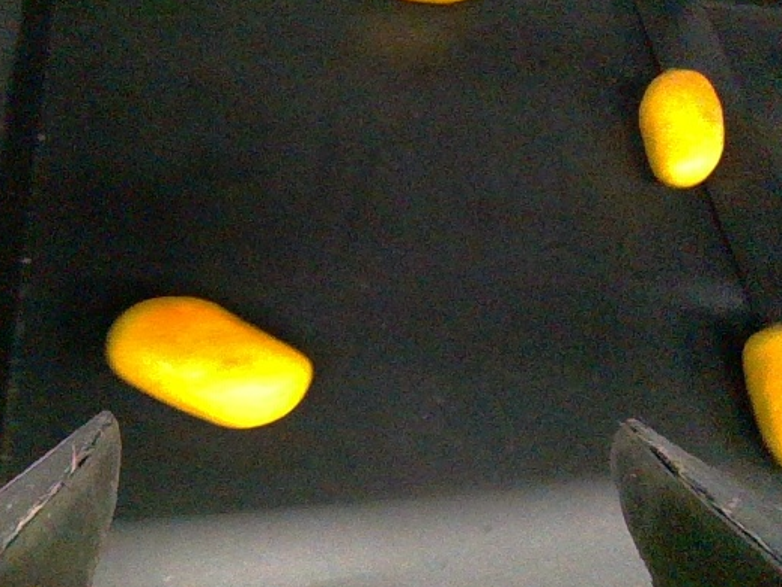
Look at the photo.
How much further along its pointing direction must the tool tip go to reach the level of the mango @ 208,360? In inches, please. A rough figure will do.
approx. 8 inches
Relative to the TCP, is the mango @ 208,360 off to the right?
no
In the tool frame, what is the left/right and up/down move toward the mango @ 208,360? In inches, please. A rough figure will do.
3 inches to the left, 5 inches down
